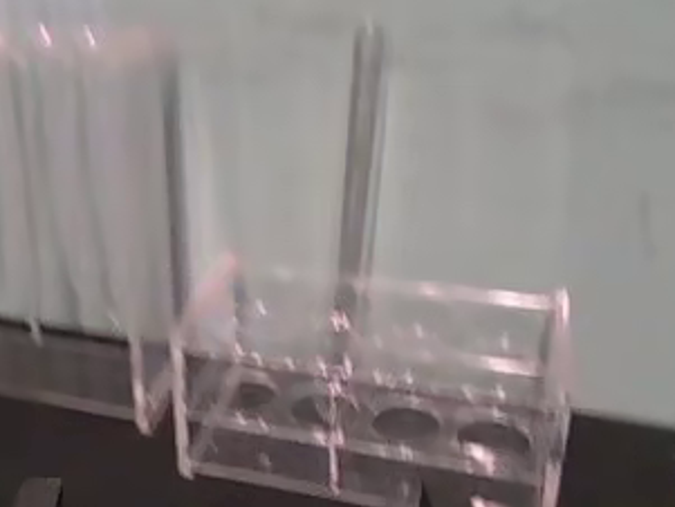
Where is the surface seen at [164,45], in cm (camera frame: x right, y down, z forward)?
(-8.0, -9.6, 40.1)

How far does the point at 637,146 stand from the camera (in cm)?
37.8

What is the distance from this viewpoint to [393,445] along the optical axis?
390mm

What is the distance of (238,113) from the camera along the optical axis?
40.8 cm

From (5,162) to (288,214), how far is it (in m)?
0.153

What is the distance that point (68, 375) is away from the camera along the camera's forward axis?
441 mm

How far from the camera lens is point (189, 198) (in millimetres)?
434

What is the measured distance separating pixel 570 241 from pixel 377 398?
10.9 cm

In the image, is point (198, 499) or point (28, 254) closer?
point (198, 499)

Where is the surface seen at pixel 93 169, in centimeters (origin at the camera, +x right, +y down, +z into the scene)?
(-12.4, -4.3, 43.6)

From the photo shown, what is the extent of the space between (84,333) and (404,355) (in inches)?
7.16

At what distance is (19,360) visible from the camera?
17.72 inches

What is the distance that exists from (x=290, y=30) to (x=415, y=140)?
73 mm

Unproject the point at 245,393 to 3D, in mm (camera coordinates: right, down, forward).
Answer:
(-44, 66, 416)

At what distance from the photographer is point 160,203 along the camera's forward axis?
43.3 cm

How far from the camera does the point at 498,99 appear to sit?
1.248 feet

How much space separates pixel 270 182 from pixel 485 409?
0.141 m

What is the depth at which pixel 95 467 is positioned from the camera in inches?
15.14

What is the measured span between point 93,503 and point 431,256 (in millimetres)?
187
